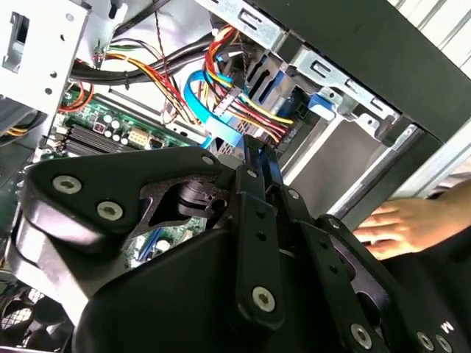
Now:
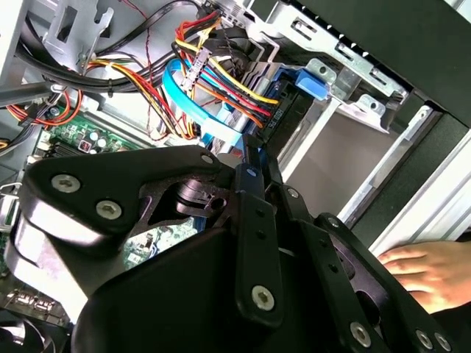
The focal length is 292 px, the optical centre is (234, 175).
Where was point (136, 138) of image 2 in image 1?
[147, 118]
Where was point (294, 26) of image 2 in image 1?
[312, 67]
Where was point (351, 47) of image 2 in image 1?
[357, 83]
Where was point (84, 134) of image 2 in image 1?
[97, 115]
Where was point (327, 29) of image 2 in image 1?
[339, 68]
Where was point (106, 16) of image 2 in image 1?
[121, 11]
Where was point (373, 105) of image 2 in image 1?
[370, 121]
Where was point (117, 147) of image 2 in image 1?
[129, 127]
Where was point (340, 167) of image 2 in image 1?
[335, 153]
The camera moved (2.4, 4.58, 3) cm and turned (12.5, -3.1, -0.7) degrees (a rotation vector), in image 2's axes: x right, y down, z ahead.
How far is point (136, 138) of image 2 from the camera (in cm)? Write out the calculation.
Match in image 1: (147, 118)
Lens distortion: small
With the camera's turn undone = (147, 118) rotated by (-12.5, 3.1, 0.7) degrees = (166, 182)
Parallax in y = 182 - 138 = 44 px
Pixels from centre = 182 - 175 = 7 px
Depth = (focal length · move down - pixels from centre · move ahead) / parallax = (292 · 4.58 - 7 · 3) / 44 = (1337.36 - 21) / 44 = 1316.36 / 44 = 29.9 cm
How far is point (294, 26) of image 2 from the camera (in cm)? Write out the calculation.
Match in image 1: (312, 67)
Lens distortion: small
With the camera's turn undone = (312, 67) rotated by (-12.5, 3.1, 0.7) degrees = (325, 135)
Parallax in y = 135 - 26 = 109 px
Pixels from centre = 135 - 175 = -40 px
Depth = (focal length · move down - pixels from centre · move ahead) / parallax = (292 · 4.58 - (-40) · 3) / 109 = (1337.36 - (-120)) / 109 = 1457.36 / 109 = 13.4 cm
